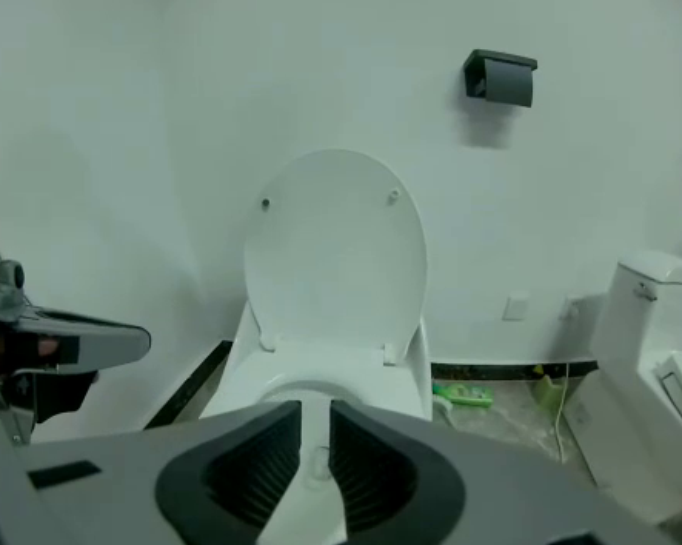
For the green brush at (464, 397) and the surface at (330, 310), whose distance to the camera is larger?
green brush at (464, 397)
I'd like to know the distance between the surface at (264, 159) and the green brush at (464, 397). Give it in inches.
44
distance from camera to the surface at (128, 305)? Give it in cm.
59
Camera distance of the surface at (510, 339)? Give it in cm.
78
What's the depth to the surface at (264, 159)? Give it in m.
0.70
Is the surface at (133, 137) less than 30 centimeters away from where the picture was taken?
No
